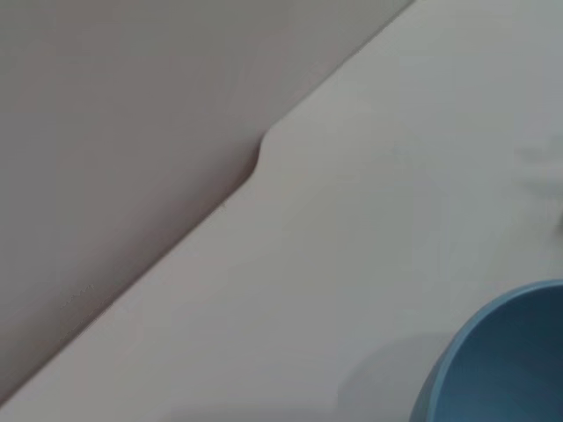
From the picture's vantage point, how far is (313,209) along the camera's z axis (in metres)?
0.391

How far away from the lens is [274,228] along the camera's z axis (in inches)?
15.11

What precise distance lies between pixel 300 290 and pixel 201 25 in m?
0.179

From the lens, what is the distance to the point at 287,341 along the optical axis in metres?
0.324

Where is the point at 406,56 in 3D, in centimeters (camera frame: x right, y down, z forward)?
(12.2, -14.7, 50.4)

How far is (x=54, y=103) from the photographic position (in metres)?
0.279

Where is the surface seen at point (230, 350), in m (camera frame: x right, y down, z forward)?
(-0.027, 0.083, 0.324)

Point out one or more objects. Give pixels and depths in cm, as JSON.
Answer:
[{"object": "grey wall", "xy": [106, 133], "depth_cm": 31.3}]

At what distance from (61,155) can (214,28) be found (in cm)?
12.7

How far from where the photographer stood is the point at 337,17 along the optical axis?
457mm

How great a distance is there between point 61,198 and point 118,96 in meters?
0.067

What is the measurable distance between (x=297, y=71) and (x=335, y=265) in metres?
0.177

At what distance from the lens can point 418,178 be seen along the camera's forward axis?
15.83 inches

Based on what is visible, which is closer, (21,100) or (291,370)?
(21,100)

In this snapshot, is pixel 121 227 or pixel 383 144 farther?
pixel 383 144

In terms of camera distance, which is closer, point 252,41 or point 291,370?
point 291,370

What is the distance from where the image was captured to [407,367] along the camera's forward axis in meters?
0.307

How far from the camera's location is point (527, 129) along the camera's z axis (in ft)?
1.394
